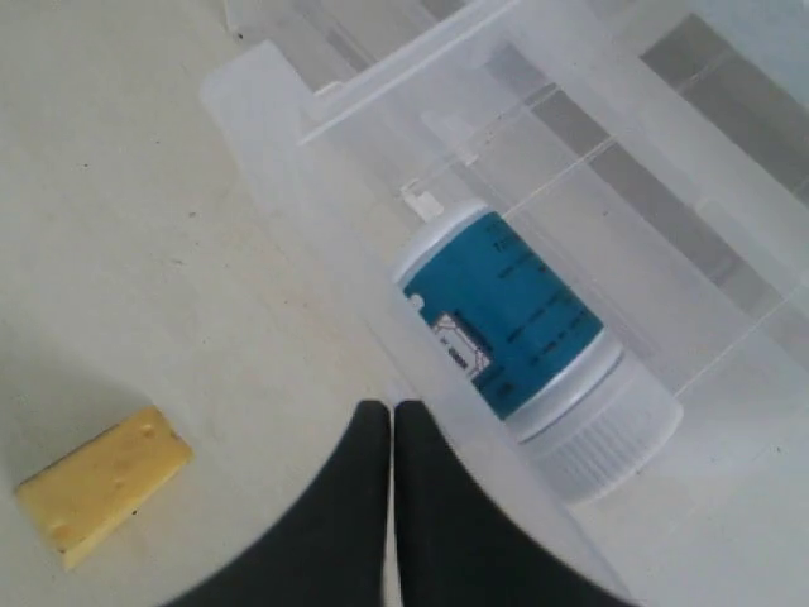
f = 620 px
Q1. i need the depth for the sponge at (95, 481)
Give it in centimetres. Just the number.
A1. 27

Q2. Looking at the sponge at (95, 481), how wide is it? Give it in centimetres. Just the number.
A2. 4

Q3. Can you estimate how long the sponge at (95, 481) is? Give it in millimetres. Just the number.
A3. 69

